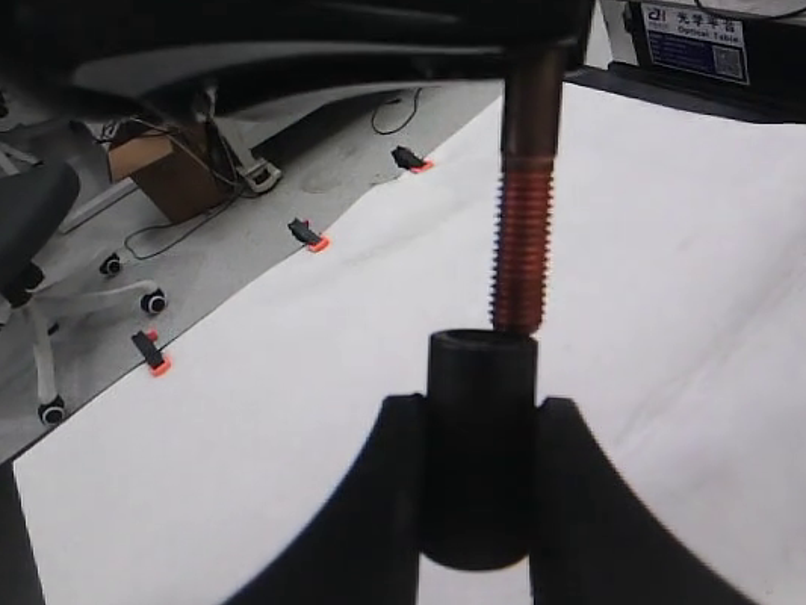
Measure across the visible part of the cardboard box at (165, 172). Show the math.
Physical size: about 32.2 cm
Edge pixels: (144, 129), (189, 218)
Size in pixels = sqrt((189 - 144)^2 + (218 - 129)^2) = 100 px
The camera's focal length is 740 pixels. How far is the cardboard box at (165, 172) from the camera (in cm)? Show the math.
Depth = focal length * physical size / size in pixels = 740 * 32.2 / 100 = 238.3 cm
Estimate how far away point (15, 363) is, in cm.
217.3
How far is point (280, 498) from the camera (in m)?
0.488
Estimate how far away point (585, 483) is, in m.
0.089
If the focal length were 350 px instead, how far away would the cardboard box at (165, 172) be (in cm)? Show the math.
Depth = focal length * physical size / size in pixels = 350 * 32.2 / 100 = 112.7 cm
